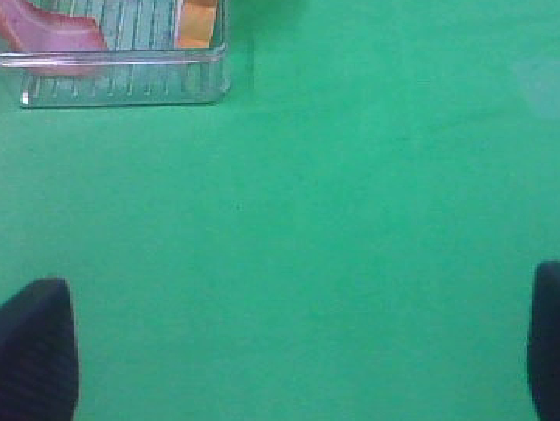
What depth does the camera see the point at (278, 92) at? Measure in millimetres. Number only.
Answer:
465
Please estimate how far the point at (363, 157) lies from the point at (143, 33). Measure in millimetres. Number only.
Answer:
168
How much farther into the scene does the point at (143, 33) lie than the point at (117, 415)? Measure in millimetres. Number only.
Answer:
132
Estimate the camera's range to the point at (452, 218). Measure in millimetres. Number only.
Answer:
415
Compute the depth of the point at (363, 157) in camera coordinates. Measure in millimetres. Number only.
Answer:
437
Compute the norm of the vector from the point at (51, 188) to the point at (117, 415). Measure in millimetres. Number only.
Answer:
132
